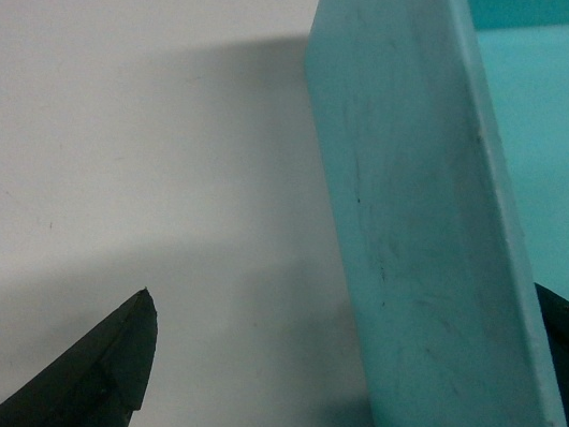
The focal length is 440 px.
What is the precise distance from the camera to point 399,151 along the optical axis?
86 millimetres

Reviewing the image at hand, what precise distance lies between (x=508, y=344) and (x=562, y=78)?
17.1cm

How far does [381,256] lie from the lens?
11.0cm

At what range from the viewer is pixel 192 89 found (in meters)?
0.16

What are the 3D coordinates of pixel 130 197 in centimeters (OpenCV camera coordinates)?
(-5.0, -0.5, 14.5)

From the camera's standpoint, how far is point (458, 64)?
0.198 feet

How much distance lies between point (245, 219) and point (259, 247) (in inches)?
0.42

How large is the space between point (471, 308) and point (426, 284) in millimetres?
15

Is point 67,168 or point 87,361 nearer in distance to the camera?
point 87,361

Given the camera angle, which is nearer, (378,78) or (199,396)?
(378,78)

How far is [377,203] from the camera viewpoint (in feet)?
0.35

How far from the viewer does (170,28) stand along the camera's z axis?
0.16m

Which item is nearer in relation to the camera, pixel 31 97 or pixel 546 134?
pixel 31 97

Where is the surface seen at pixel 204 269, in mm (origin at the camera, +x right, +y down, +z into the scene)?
(-26, 19, 144)

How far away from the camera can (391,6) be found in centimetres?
7.7

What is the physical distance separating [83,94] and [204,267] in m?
0.07

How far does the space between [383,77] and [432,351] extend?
0.06 metres

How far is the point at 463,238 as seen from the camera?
0.07 m

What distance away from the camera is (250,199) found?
0.495 feet

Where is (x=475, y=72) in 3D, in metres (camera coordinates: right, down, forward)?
(0.027, -0.020, 0.059)

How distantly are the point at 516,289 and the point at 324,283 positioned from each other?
92 mm

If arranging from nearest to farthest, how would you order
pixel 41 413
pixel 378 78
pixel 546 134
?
1. pixel 41 413
2. pixel 378 78
3. pixel 546 134

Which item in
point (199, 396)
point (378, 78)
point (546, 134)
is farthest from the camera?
point (546, 134)
